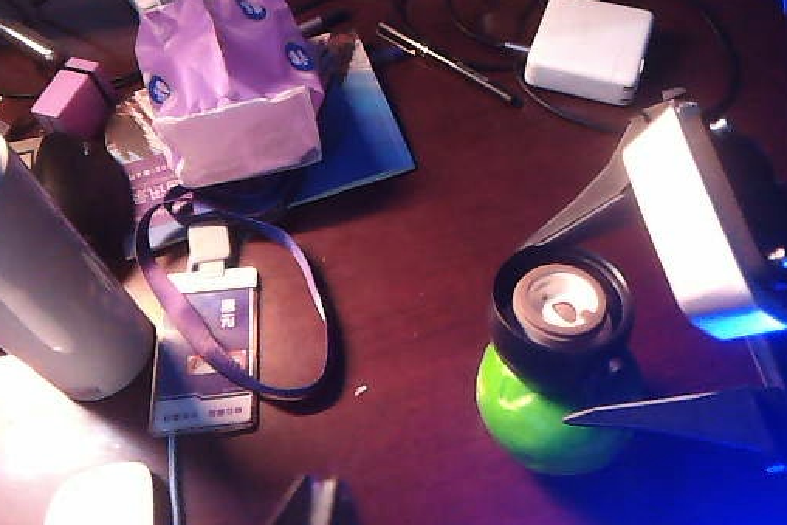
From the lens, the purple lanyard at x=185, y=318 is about 437 mm away.
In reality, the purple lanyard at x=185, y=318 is 89 mm wide.
